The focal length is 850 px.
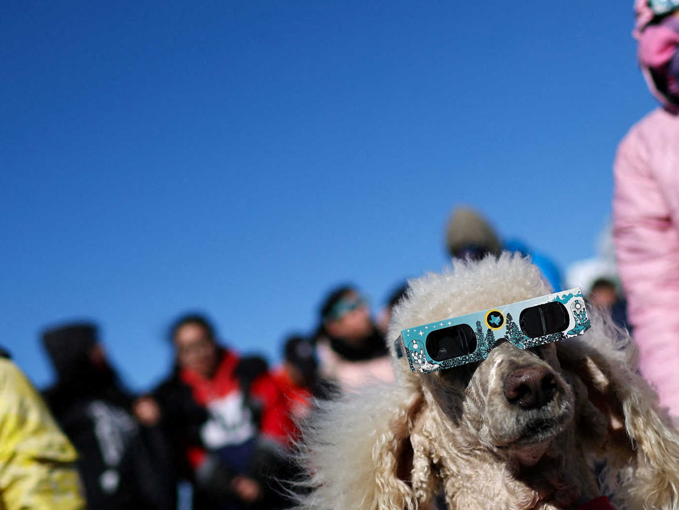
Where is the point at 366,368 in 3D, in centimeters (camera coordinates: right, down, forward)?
(14, 59, 433)

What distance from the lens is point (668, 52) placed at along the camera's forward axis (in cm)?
224

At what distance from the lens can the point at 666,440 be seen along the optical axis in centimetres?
152

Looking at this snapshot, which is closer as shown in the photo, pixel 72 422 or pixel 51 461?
pixel 51 461

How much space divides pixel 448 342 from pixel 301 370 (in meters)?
4.19

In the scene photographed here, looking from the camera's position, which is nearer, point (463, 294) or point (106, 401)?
point (463, 294)

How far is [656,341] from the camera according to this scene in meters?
2.13

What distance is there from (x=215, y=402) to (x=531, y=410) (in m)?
3.57

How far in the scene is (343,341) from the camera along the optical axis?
444 centimetres

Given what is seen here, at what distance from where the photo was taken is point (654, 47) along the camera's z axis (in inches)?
89.2

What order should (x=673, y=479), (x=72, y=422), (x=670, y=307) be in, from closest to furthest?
1. (x=673, y=479)
2. (x=670, y=307)
3. (x=72, y=422)

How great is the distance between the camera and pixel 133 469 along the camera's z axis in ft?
14.0

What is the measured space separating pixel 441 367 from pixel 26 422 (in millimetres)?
1236

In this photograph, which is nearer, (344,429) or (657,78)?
(344,429)

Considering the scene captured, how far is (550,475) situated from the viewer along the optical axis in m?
1.54

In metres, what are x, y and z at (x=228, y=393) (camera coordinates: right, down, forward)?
(-0.62, 0.78, 4.79)

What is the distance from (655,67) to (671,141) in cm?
21

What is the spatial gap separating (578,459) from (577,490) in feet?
0.21

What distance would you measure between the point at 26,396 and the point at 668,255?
173 centimetres

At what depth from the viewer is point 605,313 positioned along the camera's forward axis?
1824mm

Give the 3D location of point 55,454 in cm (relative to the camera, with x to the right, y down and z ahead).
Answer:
(-73, 52, 220)

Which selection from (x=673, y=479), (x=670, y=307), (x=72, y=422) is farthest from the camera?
(x=72, y=422)

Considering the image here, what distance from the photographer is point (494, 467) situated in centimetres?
156
